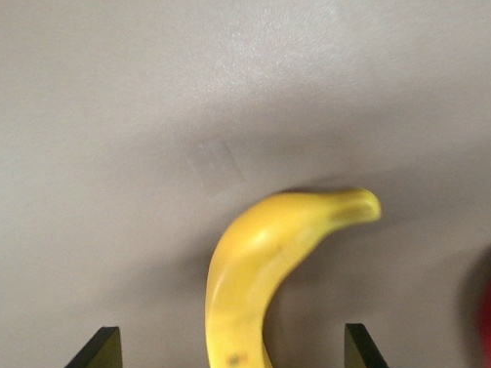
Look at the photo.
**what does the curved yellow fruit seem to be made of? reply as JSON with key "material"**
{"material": "plastic"}

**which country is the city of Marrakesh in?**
Morocco

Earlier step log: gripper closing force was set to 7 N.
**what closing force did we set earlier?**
The closing force was set to 7 N.

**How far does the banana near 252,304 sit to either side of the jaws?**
right 0.7 centimetres

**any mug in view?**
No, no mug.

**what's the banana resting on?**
The banana is lying on a plain greyish surface.

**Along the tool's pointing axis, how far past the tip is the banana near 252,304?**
roughly 2.6 centimetres

